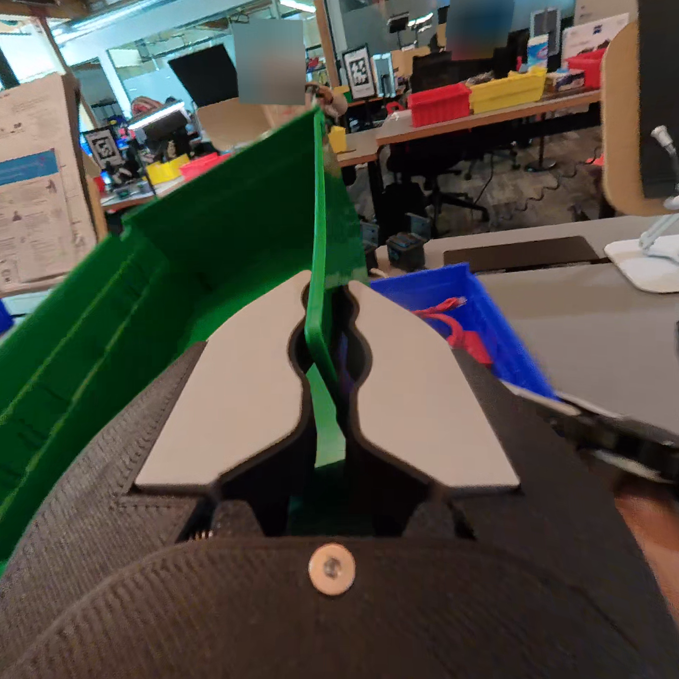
Operator: Does the point at (501, 368) appear deeper in the image than the point at (514, 149)? Return a boolean.
Robot: False
Operator: For this image, determine the depth of the point at (338, 407). Answer in inches. Roughly is fine. Tell me briefly.
Robot: 5in.
Operator: How far is the point at (514, 149) away from the point at (269, 428), in inches? Roughly is fine. Tell me briefly.
Robot: It comes to 171in.
Operator: How far away does the point at (562, 354) sit from the point where this was shot, in inches? Roughly is fine. Tell me briefly.
Robot: Around 19in.
Operator: I'm trying to figure out how much farther back the point at (474, 217) is than the point at (389, 139). Any idea, in inches? Roughly is fine. Tell me briefly.
Robot: It's 37in farther away.
Operator: Give the depth of the point at (269, 428) relative to the camera. Answer in inches. Roughly is fine. Tell me briefly.
Robot: Looks like 3in.
Operator: How much distance lies between the point at (338, 407) and the point at (389, 139), point to point, in inches? Roughly is fine. Tell me briefly.
Robot: Around 72in.
